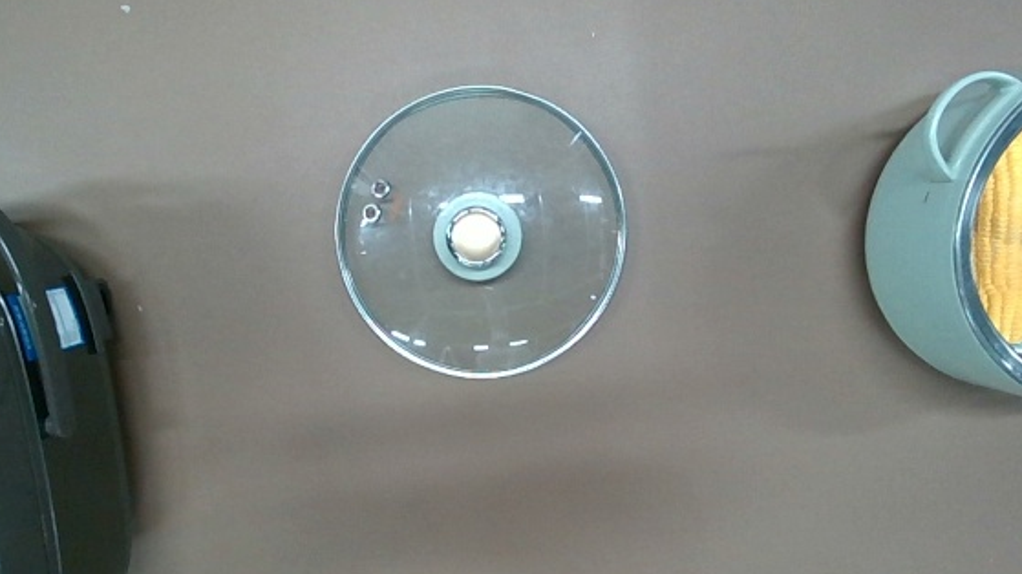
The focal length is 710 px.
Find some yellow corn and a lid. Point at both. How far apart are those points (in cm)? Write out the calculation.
Yellow corn: at (1013, 203), depth ≈ 49.9 cm
Lid: at (481, 225), depth ≈ 54.1 cm
Difference in the image plane ≈ 37.8 cm
Depth difference = 54.1 - 49.9 = 4.2 cm
Total distance = √(difference in the image plane² + depth difference²) = √(37.8² + 4.2²) = 38.0 cm
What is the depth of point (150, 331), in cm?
60.5
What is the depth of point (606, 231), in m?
0.585
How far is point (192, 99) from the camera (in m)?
0.578
